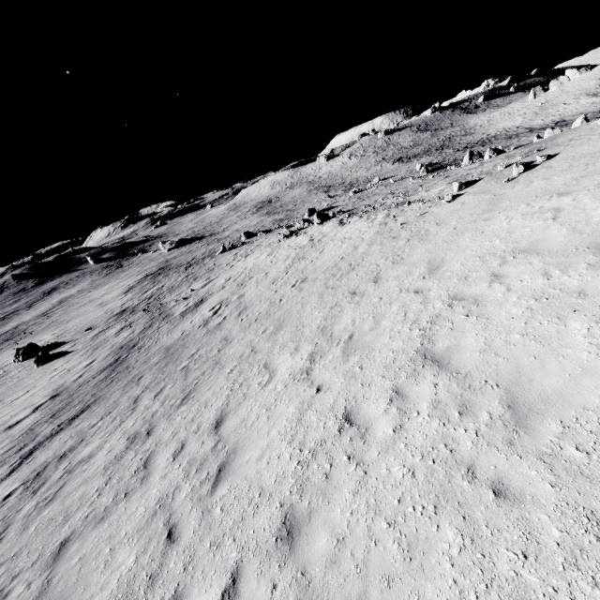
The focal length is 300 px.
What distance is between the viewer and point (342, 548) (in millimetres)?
4301

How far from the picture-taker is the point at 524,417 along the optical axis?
450 cm

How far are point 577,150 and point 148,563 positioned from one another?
18.0 metres

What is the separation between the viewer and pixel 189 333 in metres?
16.0

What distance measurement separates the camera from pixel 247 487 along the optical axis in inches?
237

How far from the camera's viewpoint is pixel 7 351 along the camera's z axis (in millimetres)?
32875

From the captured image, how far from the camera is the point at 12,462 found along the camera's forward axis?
436 inches

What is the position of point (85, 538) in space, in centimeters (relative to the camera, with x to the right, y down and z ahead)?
(-481, 536, 674)

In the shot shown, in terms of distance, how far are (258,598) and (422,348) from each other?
208 inches

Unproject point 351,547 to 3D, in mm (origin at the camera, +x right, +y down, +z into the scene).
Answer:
(724, 3516, 4254)

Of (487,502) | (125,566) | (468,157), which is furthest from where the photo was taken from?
(468,157)

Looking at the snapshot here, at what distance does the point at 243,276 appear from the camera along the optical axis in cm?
2278

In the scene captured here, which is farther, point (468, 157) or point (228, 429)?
point (468, 157)

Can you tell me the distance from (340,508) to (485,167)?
65.1 feet

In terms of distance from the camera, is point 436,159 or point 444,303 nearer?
point 444,303

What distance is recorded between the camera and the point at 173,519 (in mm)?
6160

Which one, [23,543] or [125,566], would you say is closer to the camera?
[125,566]

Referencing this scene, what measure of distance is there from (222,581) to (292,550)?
124 centimetres

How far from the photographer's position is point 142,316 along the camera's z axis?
80.1ft

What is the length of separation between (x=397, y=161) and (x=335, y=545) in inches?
3163

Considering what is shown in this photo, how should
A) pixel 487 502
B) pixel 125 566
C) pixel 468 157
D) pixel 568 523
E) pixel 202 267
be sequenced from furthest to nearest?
pixel 202 267 → pixel 468 157 → pixel 125 566 → pixel 487 502 → pixel 568 523

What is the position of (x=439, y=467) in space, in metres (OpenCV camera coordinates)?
(2.11, 2.53, 4.54)

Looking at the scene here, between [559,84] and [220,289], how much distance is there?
3506 inches
